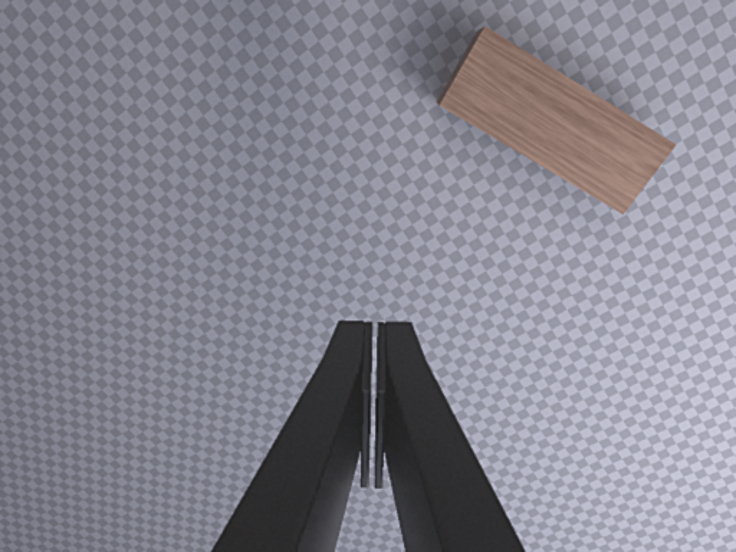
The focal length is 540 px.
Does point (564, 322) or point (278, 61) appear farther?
point (564, 322)

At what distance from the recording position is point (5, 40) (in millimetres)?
438

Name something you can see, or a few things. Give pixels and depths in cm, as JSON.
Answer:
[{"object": "block", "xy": [554, 121], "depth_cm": 38.2}]

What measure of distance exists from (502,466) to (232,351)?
0.299 meters

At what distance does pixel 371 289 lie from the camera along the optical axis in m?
0.492

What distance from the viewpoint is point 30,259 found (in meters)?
0.506

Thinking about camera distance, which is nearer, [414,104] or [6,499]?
[414,104]

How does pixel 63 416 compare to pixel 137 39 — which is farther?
pixel 63 416

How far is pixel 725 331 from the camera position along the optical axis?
48.3 cm

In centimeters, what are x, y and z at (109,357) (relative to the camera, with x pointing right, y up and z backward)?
(-25.9, -8.2, -53.8)

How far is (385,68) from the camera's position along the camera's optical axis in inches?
16.73

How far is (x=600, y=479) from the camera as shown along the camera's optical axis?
1.800ft

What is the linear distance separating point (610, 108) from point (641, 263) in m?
0.155

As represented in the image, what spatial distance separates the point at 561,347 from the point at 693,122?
0.710ft

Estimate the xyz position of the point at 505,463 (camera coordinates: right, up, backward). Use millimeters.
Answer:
(141, -193, -550)

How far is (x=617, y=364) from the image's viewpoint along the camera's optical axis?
502mm

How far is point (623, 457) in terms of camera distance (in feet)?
1.764

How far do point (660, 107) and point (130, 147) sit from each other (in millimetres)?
438
